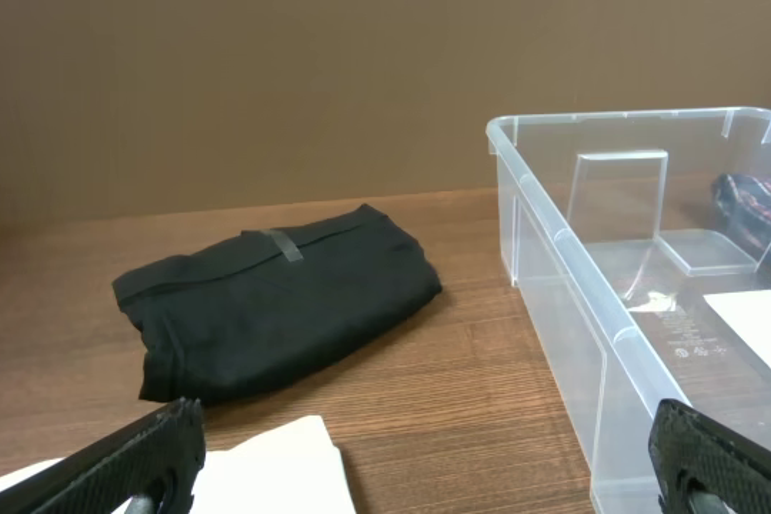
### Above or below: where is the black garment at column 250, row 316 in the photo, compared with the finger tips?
The black garment at column 250, row 316 appears above the finger tips in the photo.

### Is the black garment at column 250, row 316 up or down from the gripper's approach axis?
Go down.

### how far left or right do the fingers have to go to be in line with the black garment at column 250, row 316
Something like 5.3 inches left.

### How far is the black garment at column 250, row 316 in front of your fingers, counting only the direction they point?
Around 8.6 inches forward.

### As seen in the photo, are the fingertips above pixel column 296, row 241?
No.

